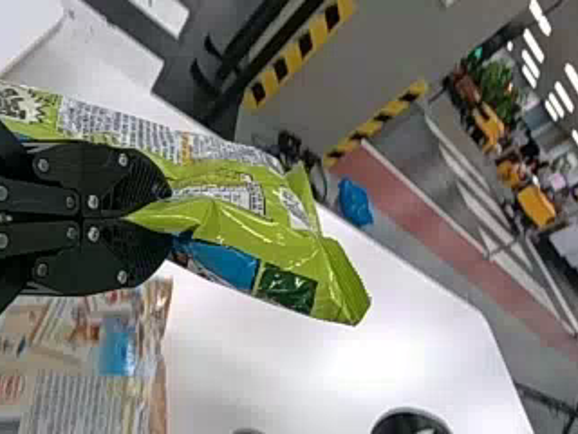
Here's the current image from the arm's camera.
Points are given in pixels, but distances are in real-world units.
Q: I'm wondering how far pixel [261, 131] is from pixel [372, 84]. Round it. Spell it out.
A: two feet
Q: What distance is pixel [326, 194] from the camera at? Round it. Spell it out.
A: eight feet
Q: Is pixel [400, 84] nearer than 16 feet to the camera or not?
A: yes
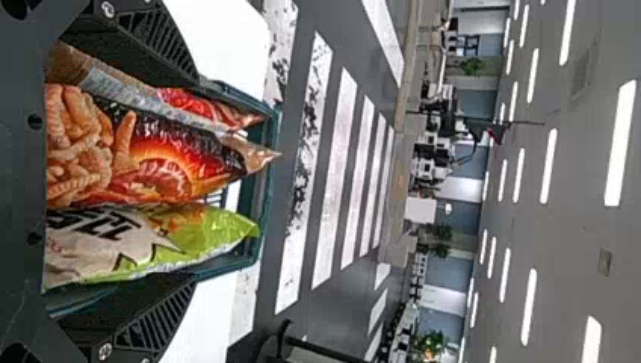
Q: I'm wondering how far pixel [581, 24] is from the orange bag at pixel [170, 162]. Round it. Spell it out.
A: twenty-two feet
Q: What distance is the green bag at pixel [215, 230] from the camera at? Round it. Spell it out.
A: one foot
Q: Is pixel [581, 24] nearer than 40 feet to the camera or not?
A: yes
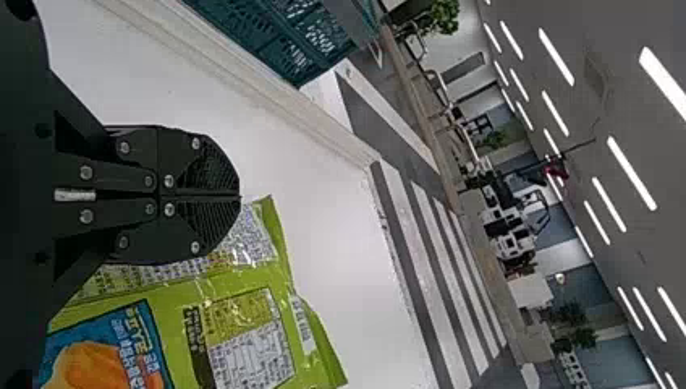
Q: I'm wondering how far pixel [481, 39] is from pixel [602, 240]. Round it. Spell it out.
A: twenty-five feet
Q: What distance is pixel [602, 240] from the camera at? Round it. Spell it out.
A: thirty-one feet
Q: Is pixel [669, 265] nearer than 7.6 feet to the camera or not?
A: no
